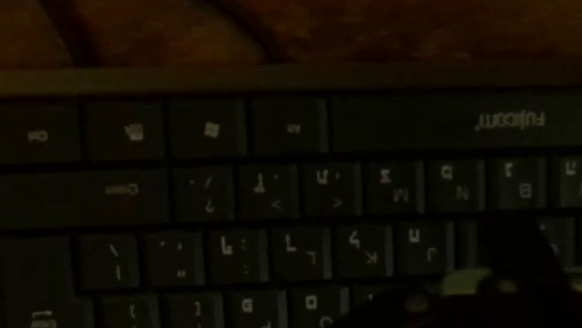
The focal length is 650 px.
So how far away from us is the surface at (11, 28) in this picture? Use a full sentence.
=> Looking through the camera, the surface at (11, 28) is about 22.3 centimetres away.
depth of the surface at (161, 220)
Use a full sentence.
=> In this image, the depth of the surface at (161, 220) is roughly 20.3 centimetres.
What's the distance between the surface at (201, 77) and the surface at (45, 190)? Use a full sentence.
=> The real-world distance between the surface at (201, 77) and the surface at (45, 190) is approximately 5.6 centimetres.
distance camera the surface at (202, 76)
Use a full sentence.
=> The camera sees the surface at (202, 76) at a depth of 20.3 centimetres.
